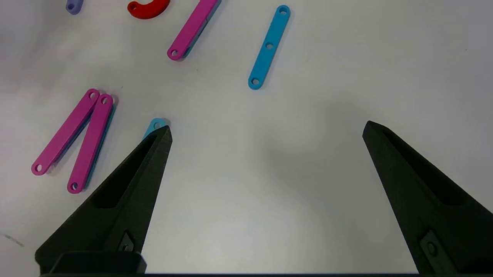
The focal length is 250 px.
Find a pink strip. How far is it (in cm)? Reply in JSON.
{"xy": [76, 119], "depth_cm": 31.8}
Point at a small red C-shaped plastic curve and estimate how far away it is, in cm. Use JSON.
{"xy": [144, 12], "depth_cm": 34.3}
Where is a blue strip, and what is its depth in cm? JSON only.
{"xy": [283, 12], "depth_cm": 32.4}
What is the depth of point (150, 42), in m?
0.341
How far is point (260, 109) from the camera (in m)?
0.305
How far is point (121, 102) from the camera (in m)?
0.328
